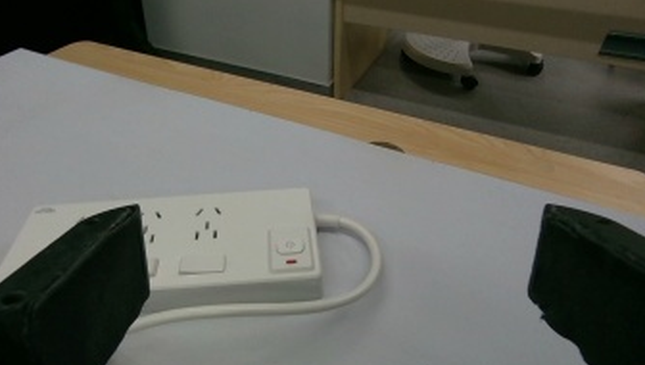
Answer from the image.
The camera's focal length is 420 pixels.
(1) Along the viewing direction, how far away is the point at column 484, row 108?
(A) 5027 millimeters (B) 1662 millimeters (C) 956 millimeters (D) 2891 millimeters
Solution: B
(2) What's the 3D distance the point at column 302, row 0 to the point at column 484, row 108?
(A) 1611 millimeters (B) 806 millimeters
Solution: B
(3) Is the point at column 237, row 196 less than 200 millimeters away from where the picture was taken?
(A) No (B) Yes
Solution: A
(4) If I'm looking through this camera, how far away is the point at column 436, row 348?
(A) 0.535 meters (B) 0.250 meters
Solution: B
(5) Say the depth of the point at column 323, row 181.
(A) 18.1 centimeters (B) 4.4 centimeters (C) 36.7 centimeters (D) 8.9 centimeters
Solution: C
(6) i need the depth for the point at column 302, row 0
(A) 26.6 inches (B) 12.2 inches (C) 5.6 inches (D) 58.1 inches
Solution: D
